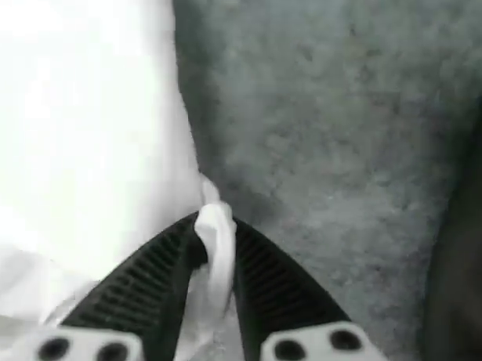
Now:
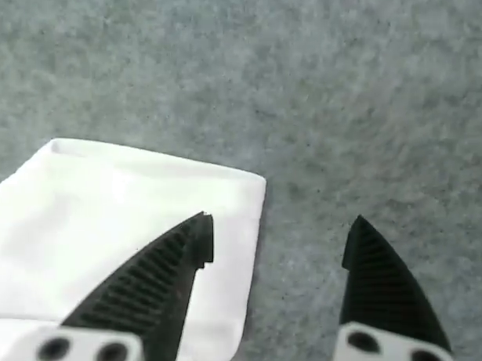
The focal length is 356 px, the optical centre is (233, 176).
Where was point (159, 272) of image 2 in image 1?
on the gripper
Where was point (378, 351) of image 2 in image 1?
on the gripper
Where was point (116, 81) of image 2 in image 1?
out of view
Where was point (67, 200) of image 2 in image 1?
out of view
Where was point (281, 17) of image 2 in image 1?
out of view
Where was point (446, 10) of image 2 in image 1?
out of view
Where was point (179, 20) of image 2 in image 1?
out of view
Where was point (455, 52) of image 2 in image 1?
out of view
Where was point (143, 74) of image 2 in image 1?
out of view
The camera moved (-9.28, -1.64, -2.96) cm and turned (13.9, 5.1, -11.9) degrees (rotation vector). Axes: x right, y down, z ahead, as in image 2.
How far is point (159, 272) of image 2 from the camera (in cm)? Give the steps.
Same point in image 1: it moves with the camera, so can't triangulate
Estimated depth ≈ 9.6 cm
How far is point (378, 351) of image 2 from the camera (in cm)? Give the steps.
Same point in image 1: it moves with the camera, so can't triangulate
Estimated depth ≈ 7.3 cm
